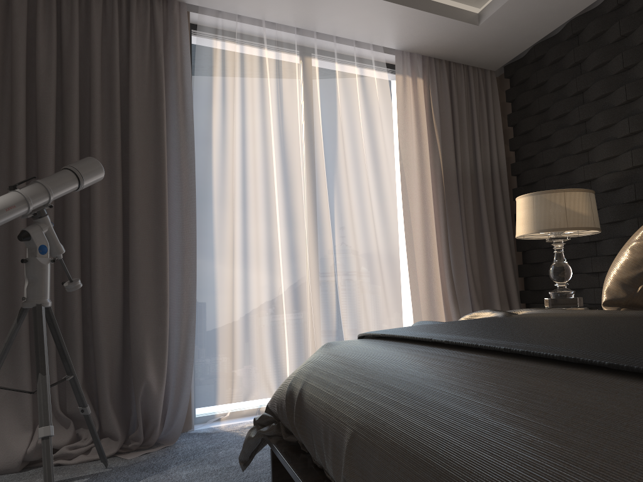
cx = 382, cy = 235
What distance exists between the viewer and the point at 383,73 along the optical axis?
13.2 feet

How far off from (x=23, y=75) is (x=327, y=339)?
7.28ft

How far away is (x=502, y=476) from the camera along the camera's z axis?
71 cm

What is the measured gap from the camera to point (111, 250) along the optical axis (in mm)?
2879

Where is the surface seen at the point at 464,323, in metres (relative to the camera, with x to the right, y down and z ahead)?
(0.25, 0.27, 1.67)

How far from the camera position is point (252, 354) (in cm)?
330

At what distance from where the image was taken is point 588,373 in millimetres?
877

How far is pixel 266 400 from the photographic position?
131 inches

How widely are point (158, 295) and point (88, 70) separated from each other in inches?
50.8

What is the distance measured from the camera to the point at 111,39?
3.06 meters

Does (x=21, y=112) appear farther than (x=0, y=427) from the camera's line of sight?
Yes

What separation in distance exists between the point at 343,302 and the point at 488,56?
219cm

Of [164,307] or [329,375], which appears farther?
[164,307]

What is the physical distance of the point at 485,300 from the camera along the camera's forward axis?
4176mm

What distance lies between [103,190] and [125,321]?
0.70 meters

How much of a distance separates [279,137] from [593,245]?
2154mm

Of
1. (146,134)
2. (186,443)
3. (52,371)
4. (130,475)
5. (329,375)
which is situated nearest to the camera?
(329,375)

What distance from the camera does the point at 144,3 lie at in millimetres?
3188

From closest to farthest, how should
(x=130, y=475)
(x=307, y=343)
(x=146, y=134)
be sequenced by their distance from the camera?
(x=130, y=475)
(x=146, y=134)
(x=307, y=343)

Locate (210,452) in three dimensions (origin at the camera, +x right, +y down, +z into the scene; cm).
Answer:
(-83, 105, 266)

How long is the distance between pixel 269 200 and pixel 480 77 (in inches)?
82.8

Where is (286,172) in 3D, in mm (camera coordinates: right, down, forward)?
(-612, -405, 3538)

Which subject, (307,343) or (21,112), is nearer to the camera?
(21,112)
